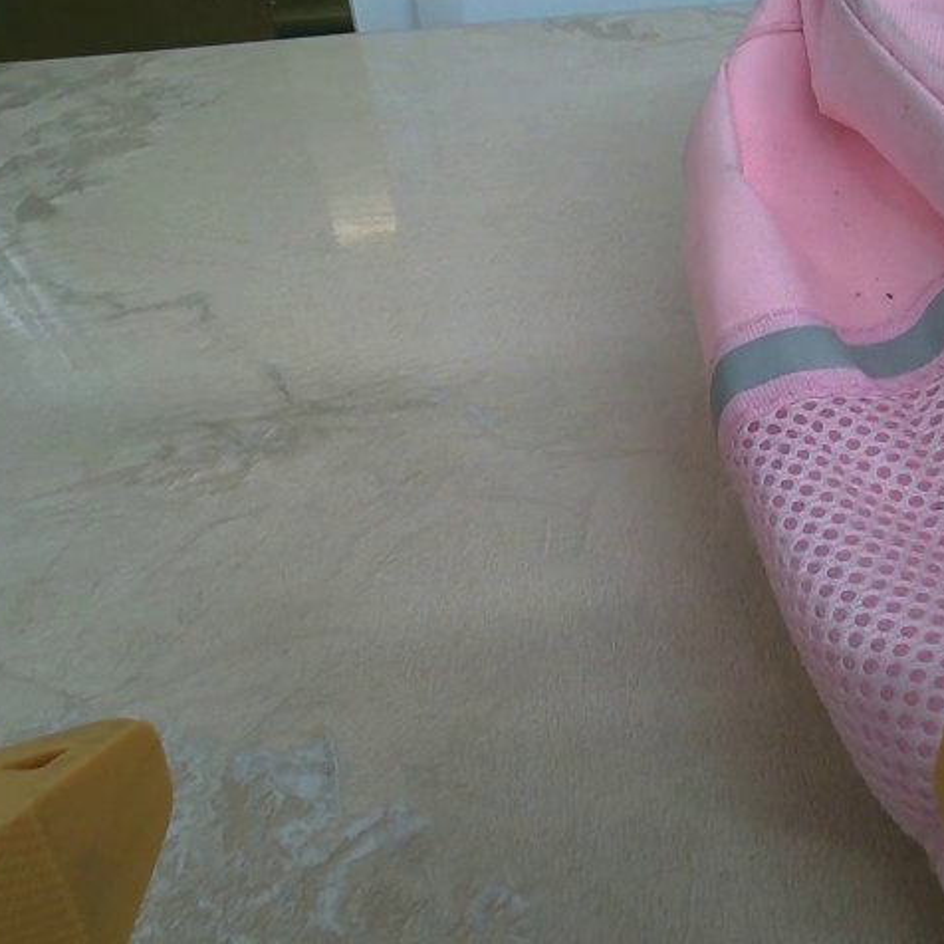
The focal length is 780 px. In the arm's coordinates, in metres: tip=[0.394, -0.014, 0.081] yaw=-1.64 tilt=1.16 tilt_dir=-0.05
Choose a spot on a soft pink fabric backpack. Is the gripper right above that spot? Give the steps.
Soft pink fabric backpack: pixel (935, 175)
Going straight down, the gripper lands at: (557, 871)
Gap right in the picture ≈ 0.073 m
Gap up in the picture ≈ 0.096 m
Picture right, in the arm's axes = (cos(yaw), sin(yaw)) = (cos(-1.64), sin(-1.64)) = (-0.069, -0.998)
Picture up, in the arm's axes = (-sin(yaw), cos(yaw)) = (0.998, -0.069)
Move = gap right × picture right + gap up × picture up = 0.073 × (-0.069, -0.998) + 0.096 × (0.998, -0.069) = (0.091, -0.079) m
Goal = tip + move = (0.394, -0.014) + (0.091, -0.079) = (0.485, -0.093) m
Distance to move = √(0.091² + (-0.079)²) = 0.121 m
Lined up (within 0.02 m)? 0.121 ≥ 0.02, so no
